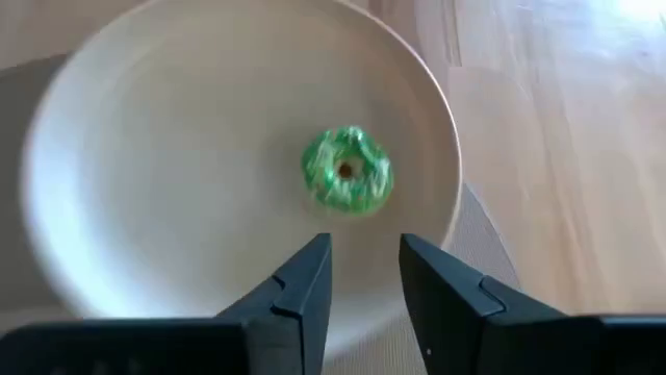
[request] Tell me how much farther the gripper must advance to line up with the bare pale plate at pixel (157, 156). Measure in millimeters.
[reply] 61 millimeters
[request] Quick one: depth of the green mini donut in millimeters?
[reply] 162 millimeters
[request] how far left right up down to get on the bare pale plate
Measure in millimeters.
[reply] left by 98 millimeters / up by 14 millimeters
